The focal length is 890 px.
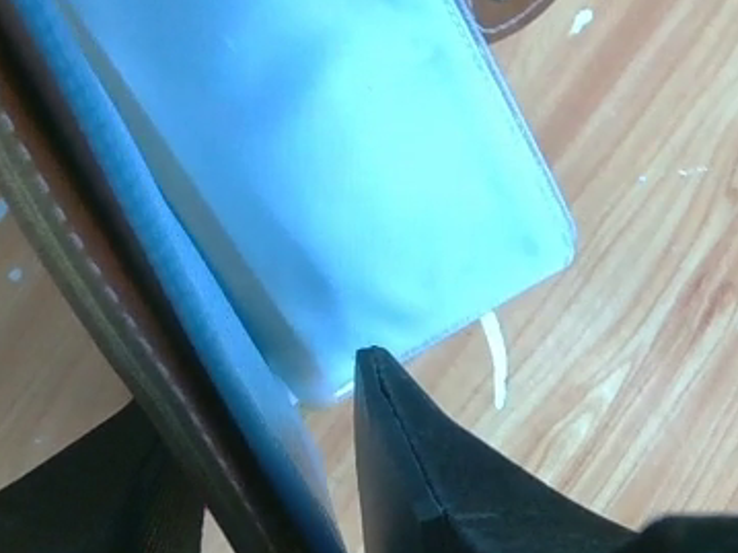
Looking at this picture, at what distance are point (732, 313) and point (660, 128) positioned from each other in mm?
55

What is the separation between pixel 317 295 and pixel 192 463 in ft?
0.242

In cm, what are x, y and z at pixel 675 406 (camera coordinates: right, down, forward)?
(7.6, 3.2, 23.0)

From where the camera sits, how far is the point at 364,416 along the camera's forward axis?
0.114m

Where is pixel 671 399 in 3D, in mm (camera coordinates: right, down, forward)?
(75, 31, 229)

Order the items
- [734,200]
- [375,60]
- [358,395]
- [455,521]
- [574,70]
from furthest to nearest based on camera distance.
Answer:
[734,200], [574,70], [375,60], [358,395], [455,521]

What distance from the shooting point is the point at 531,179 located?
159 millimetres

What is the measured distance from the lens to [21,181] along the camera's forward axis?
7.1 cm

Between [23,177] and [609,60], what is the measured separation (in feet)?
0.518

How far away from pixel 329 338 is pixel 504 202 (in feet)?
0.128

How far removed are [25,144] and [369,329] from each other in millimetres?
97

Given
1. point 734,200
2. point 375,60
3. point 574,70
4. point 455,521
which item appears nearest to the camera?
point 455,521

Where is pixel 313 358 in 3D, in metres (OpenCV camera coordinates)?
(-0.010, 0.015, 0.161)

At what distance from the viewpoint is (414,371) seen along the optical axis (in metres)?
0.192

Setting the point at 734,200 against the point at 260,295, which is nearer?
the point at 260,295

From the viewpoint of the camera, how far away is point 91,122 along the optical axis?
0.081 meters

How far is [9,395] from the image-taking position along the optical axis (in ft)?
0.506

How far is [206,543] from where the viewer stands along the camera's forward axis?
0.585 ft

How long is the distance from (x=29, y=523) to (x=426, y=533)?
3.3 cm

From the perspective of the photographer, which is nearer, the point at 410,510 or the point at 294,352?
the point at 410,510

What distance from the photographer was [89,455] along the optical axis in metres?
0.091

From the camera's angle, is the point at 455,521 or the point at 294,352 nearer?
the point at 455,521

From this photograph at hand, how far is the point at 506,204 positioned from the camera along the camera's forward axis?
15.8 cm
